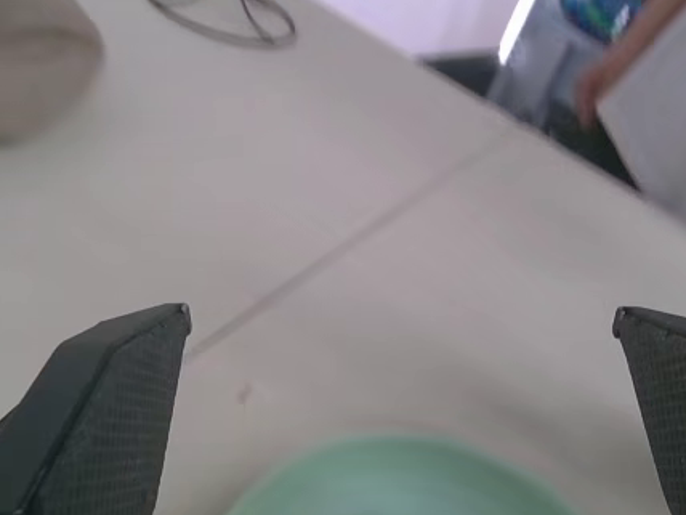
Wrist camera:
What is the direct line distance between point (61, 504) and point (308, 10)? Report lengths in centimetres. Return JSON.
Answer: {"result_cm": 73}
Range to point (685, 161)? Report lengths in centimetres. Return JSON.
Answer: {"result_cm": 74}
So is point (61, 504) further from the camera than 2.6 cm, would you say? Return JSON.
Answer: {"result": true}
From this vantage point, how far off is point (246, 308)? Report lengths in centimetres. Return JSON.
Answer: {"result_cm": 34}
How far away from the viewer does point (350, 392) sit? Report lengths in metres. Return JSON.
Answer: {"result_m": 0.31}
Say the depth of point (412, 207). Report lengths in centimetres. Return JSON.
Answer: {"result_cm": 48}
